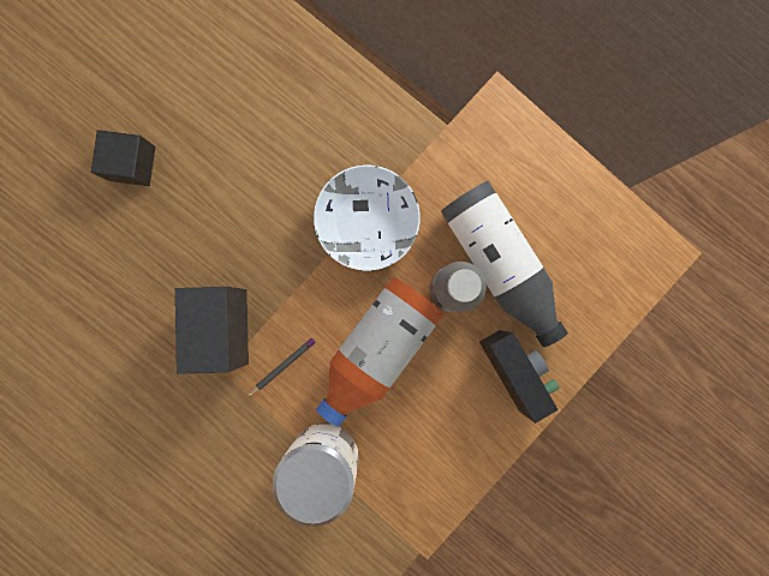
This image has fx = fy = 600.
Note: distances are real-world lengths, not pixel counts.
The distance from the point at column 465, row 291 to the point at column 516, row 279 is 7.6 cm.
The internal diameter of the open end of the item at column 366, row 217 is 10.8 cm.
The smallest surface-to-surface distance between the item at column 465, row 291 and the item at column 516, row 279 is 0.6 cm.
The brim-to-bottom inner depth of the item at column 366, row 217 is 3.2 cm.
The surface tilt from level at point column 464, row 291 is 0 deg.
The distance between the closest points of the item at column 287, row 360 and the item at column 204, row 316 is 2.2 cm.
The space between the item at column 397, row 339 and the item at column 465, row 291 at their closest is 0.4 cm.
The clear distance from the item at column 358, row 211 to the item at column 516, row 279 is 2.3 cm.
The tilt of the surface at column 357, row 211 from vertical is 90 deg.
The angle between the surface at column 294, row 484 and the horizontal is 0 deg.
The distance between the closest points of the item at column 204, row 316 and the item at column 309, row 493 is 9.3 cm.
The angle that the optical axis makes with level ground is 88 deg.
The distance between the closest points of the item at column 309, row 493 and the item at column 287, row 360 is 6.3 cm.
